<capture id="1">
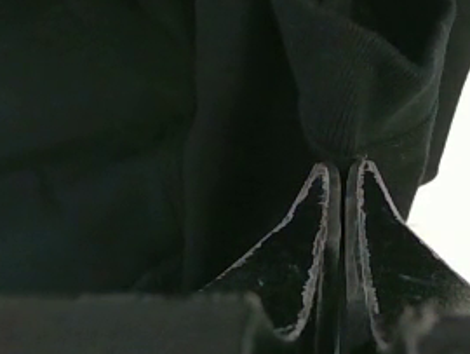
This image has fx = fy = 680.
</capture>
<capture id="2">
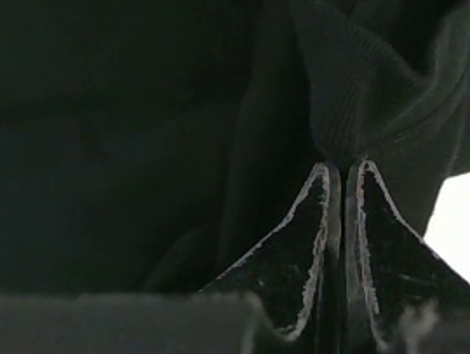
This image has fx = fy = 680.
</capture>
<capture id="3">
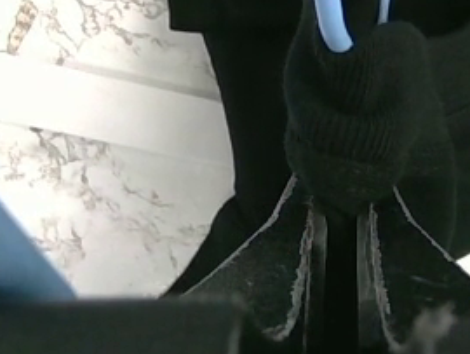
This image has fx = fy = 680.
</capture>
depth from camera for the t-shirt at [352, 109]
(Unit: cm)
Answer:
10.3 cm
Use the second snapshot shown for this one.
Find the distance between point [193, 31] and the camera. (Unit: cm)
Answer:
24.1 cm
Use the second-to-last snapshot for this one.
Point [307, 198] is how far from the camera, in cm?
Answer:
12.0 cm
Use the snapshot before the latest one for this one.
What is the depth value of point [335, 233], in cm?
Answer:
10.6 cm
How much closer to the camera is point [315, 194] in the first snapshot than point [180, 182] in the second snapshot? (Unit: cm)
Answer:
11.5 cm
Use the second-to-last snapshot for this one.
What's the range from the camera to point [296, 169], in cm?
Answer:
22.8 cm
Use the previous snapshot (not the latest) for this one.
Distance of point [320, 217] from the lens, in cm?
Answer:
11.0 cm
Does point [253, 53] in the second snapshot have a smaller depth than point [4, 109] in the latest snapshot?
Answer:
Yes
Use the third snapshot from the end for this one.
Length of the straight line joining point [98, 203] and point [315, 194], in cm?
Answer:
14.0 cm
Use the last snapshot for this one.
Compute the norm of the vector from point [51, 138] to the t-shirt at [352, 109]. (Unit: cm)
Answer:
25.6 cm
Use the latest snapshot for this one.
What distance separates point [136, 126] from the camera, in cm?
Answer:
32.0 cm
